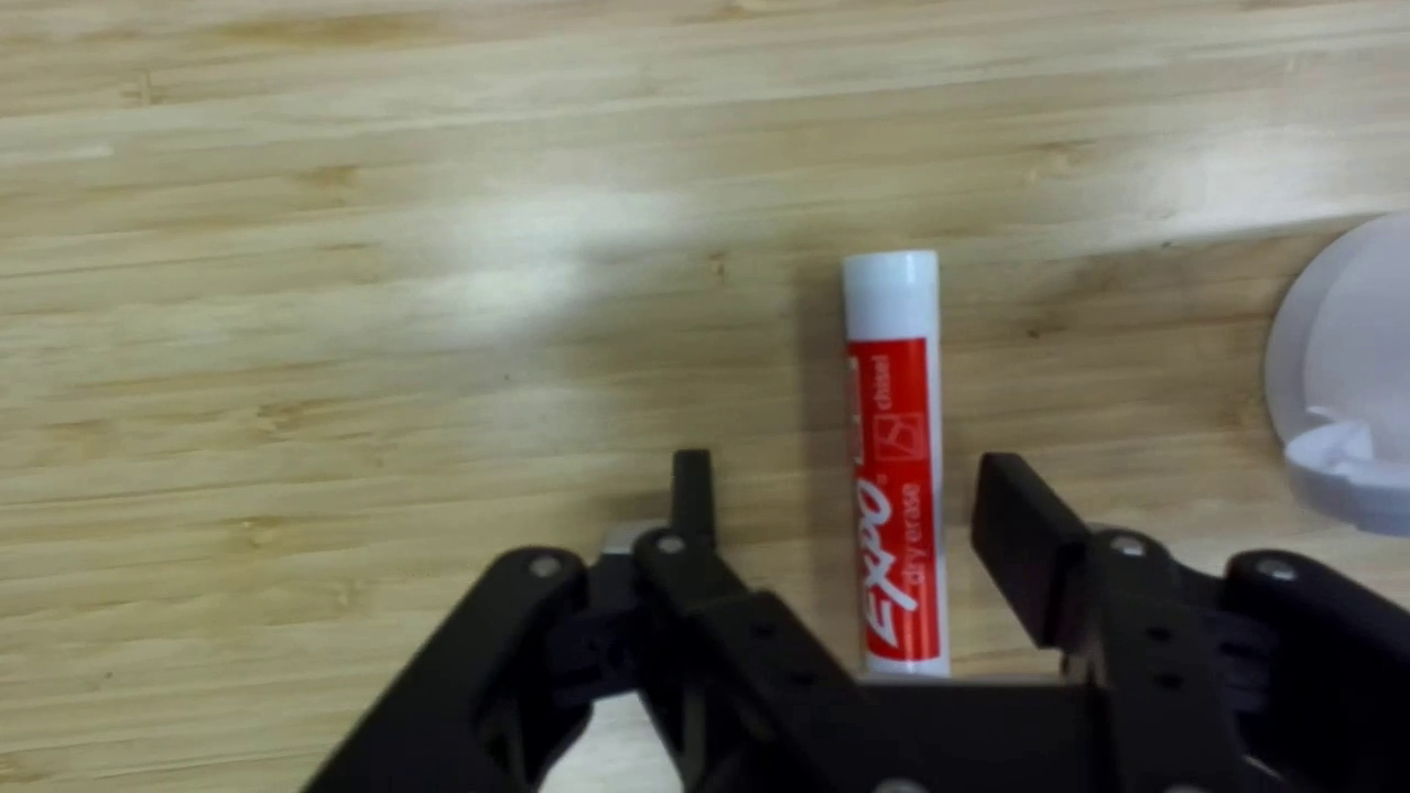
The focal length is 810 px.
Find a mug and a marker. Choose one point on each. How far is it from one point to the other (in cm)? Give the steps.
Mug: pixel (1366, 341), depth ~ 14.7 cm
Marker: pixel (898, 497), depth ~ 15.2 cm
Difference in the image plane ~ 8.9 cm
Depth difference = 15.2 - 14.7 = 0.5 cm
Distance = sqrt(difference in the image plane**2 + depth difference**2) = sqrt(8.9**2 + 0.5**2) = 8.9 cm
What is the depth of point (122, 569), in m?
0.16
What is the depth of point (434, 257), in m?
0.16
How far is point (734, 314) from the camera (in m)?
0.16
